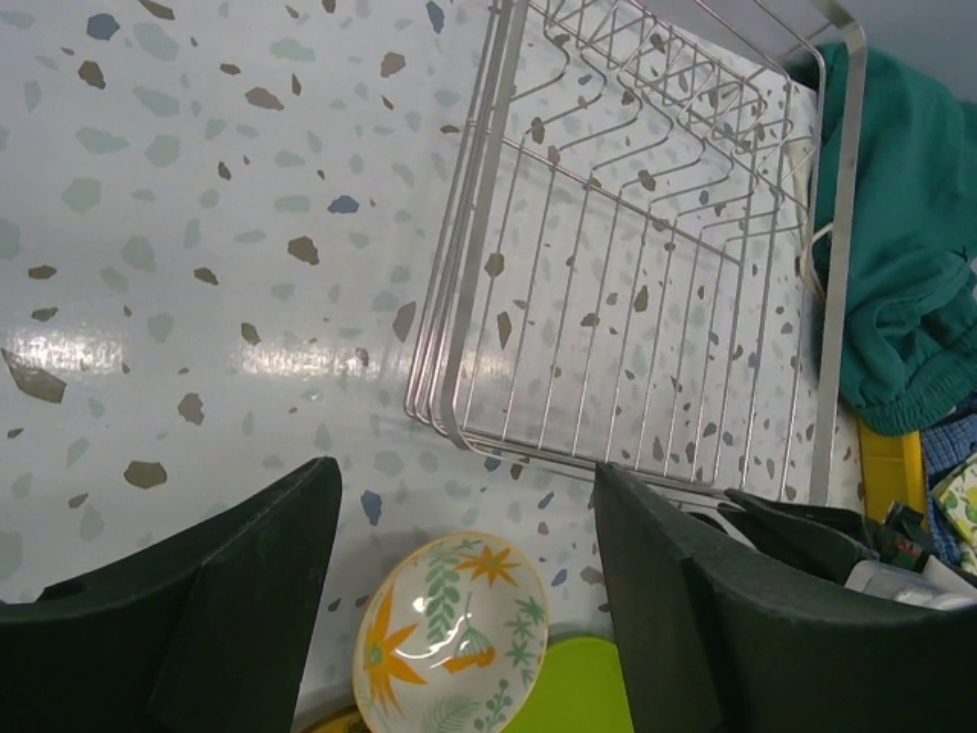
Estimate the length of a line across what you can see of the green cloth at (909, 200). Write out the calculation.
Actual size ≈ 36.3 cm
Opposite edges: (909, 67), (909, 431)
Apparent size = 431 - 67 = 364 px
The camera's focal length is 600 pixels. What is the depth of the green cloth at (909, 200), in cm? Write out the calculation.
Distance from the camera = focal length * actual size / apparent size = 600 * 36.3 / 364 = 59.8 cm
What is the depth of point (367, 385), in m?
0.37
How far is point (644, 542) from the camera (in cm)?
9.9
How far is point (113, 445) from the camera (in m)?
0.29
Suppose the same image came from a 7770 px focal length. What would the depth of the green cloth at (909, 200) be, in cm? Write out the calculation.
Distance from the camera = focal length * actual size / apparent size = 7770 * 36.3 / 364 = 774.9 cm
